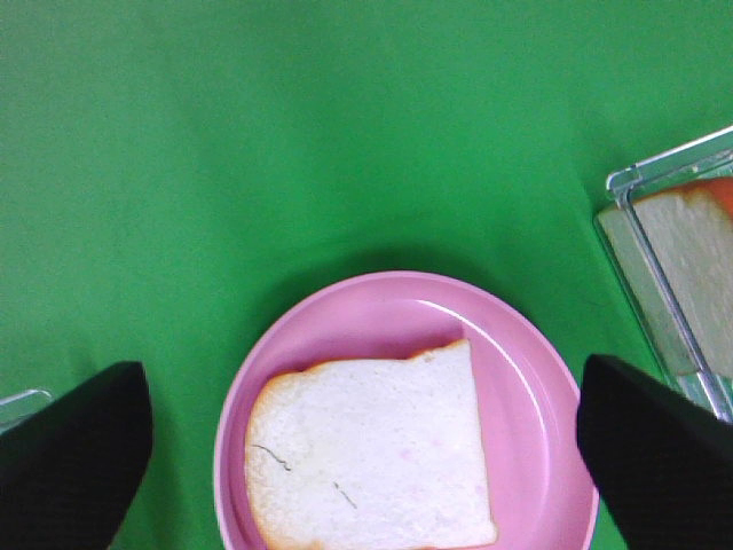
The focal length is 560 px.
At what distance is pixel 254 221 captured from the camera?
349 mm

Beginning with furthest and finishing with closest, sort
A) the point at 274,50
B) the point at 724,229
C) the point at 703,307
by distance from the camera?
the point at 274,50 → the point at 703,307 → the point at 724,229

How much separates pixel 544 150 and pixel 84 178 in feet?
0.95

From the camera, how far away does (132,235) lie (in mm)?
341

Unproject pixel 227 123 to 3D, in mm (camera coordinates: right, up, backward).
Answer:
(-86, 80, -357)

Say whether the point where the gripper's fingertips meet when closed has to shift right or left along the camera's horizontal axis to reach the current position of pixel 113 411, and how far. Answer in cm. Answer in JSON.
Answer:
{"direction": "left", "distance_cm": 4.5}

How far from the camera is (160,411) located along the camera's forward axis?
0.33 metres

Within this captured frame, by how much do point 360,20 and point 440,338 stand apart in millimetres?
214

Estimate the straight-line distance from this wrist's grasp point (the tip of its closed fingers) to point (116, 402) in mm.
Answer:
48

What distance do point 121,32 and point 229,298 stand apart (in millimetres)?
181

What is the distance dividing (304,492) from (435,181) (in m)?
0.20

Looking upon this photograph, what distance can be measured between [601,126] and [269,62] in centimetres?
22.5

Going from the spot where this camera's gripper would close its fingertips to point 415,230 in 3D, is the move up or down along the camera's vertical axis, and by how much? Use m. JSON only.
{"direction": "up", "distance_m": 0.044}

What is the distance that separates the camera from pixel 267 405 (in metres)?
0.31

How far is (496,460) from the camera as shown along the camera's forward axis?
0.34 metres

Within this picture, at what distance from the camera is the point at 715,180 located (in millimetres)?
256

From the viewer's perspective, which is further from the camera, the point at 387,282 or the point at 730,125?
the point at 730,125

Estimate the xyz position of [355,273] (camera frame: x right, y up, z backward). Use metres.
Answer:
(-0.005, -0.015, -0.351)

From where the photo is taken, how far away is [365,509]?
0.30 meters

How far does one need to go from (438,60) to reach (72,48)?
23.1 centimetres

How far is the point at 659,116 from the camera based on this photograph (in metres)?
0.39

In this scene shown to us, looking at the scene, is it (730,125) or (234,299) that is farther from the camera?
(730,125)

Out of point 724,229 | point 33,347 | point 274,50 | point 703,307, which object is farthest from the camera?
point 274,50

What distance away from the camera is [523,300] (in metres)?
0.36

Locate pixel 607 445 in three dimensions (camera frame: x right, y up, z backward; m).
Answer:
(0.047, -0.037, -0.109)

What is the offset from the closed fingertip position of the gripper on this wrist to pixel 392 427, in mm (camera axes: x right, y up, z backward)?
(16, -67, -192)

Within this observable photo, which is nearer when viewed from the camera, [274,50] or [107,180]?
[107,180]
